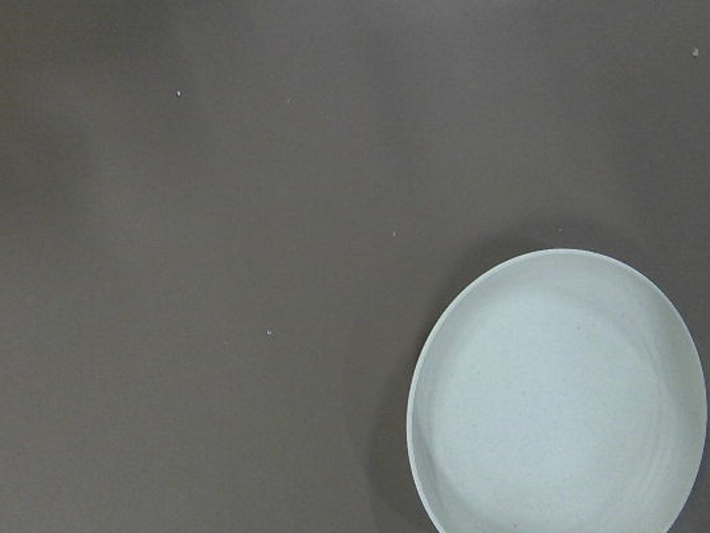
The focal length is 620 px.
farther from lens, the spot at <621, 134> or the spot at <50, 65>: The spot at <621, 134>
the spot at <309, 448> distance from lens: 0.350m
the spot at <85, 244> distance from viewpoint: 0.326m
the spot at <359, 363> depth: 0.359m
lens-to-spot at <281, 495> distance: 0.345m
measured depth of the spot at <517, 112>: 0.391m
